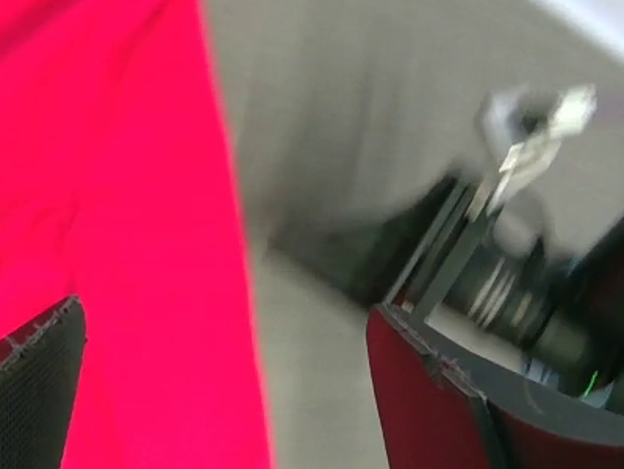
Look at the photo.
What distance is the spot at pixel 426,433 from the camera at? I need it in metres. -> approx. 0.11m
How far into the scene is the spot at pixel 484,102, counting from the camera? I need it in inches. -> approx. 22in
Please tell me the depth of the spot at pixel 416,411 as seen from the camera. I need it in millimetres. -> approx. 112mm
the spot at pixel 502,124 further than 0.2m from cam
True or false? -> true
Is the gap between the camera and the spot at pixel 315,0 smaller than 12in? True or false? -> false
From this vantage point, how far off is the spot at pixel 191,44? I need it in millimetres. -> approx. 365mm
